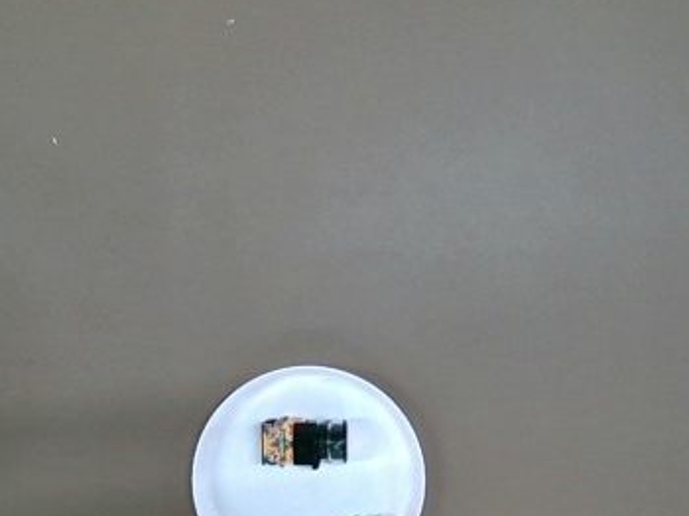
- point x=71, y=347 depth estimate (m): 0.611
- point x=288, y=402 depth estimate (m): 0.603
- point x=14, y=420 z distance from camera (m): 0.610
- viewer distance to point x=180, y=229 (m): 0.614
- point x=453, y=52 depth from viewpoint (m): 0.615
